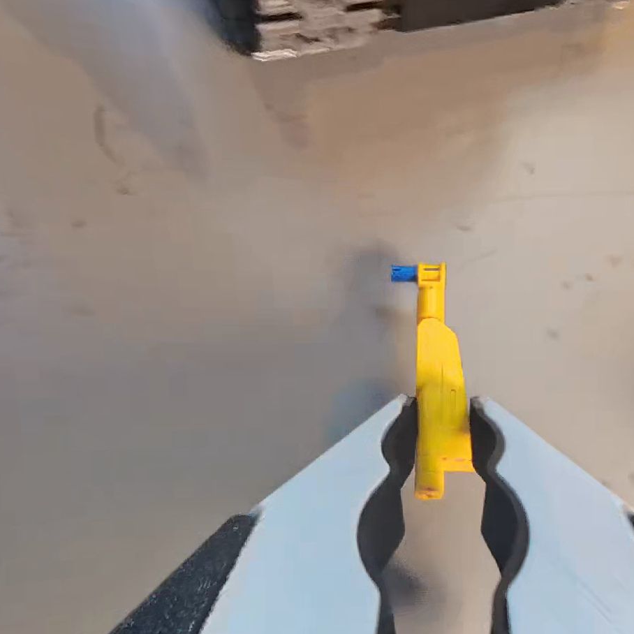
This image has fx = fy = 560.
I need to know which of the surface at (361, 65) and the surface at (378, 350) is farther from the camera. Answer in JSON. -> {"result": "surface at (361, 65)"}
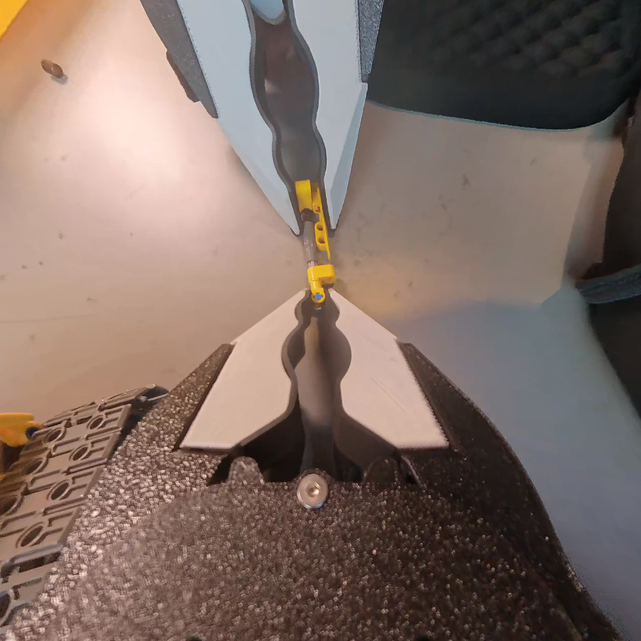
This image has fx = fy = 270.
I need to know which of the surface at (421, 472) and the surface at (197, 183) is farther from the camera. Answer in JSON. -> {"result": "surface at (197, 183)"}
